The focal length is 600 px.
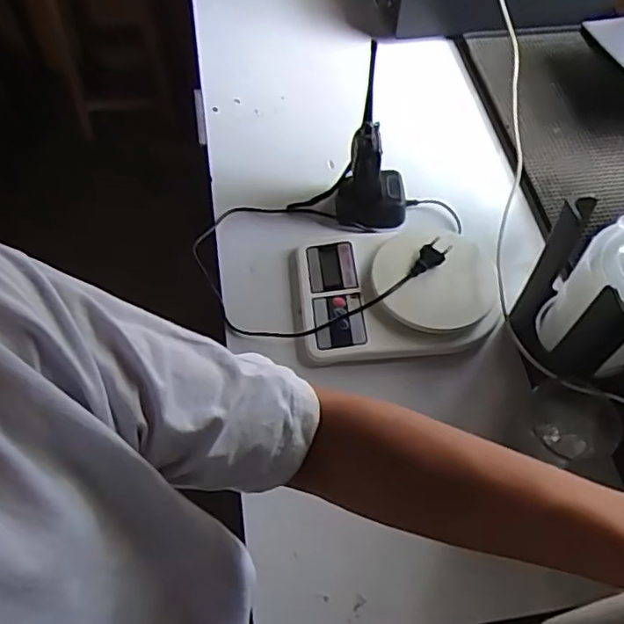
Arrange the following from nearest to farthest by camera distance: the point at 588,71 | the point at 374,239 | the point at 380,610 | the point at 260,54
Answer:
the point at 380,610, the point at 374,239, the point at 588,71, the point at 260,54

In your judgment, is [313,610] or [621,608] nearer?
[621,608]

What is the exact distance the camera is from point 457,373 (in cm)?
65.8

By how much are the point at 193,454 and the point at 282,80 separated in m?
1.12

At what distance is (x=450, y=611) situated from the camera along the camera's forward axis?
0.52m

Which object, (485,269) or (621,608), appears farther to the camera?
(485,269)

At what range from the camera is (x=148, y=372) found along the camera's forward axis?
294 millimetres

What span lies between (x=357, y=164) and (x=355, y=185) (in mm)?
31

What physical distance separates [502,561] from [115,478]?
38.4 cm

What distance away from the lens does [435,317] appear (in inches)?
25.69

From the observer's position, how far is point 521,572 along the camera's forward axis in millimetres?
523

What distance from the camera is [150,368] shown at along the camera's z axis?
0.974 feet

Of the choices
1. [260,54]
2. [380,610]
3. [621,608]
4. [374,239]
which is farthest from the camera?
[260,54]

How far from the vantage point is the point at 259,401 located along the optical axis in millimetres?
337

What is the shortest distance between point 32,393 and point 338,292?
0.47m

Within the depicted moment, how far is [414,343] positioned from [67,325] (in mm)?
442

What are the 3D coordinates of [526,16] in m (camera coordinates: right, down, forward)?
(0.346, -0.476, 0.959)

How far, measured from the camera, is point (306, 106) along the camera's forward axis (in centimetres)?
129.5

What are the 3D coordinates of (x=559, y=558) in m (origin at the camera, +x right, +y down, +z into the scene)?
(0.127, 0.126, 0.305)

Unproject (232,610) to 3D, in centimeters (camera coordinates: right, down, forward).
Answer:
(-5.3, 20.1, 40.0)

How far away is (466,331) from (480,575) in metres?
0.25

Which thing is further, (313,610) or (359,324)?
(359,324)

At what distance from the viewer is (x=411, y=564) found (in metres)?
0.54
